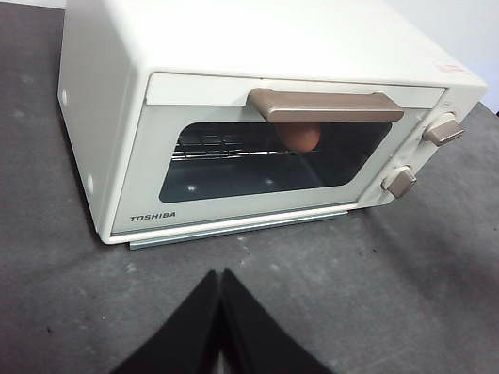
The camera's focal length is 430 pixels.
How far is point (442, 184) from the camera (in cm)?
67.9
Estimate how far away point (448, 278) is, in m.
0.52
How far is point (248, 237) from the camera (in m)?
0.46
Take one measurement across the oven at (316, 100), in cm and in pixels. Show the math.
Physical size ≈ 43.1 cm
Edge pixels: (58, 100), (478, 100)
Size in pixels = 478 - 58 = 420 px
